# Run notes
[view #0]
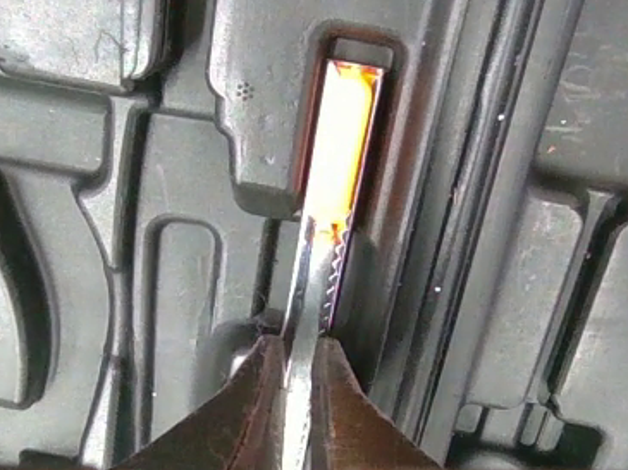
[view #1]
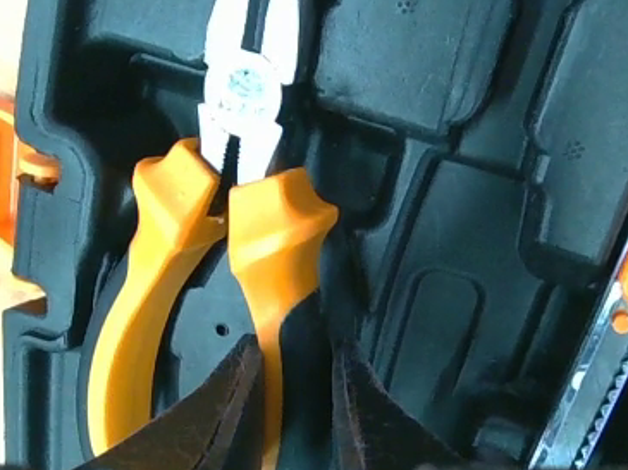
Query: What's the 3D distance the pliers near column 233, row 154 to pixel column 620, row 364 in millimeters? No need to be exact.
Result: 84
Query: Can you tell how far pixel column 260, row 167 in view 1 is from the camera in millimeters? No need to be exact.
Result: 127
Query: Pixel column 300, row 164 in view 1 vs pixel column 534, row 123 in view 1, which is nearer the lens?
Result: pixel column 534, row 123 in view 1
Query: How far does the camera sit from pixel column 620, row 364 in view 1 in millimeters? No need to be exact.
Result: 124
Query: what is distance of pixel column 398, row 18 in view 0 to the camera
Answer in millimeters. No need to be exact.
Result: 119
